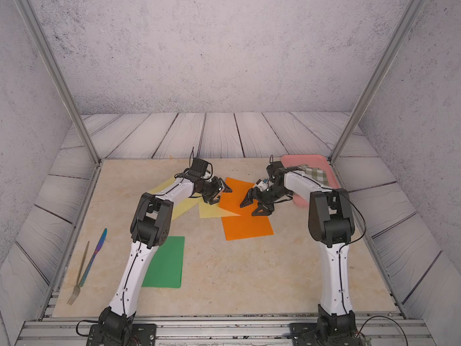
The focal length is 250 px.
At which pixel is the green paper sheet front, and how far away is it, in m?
(167, 255), 0.708 m
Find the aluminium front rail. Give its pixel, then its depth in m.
(181, 341), 0.745 m
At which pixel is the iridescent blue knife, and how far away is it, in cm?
(101, 241), 96.2 cm
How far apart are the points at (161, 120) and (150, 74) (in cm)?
21.2
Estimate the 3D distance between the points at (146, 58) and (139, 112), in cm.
24.0
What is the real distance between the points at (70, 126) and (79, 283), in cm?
62.8
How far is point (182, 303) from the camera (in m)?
0.817
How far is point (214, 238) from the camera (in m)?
0.967
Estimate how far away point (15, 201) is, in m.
0.731
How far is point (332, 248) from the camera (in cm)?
62.4
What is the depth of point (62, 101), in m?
0.987
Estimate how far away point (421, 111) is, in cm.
76.9
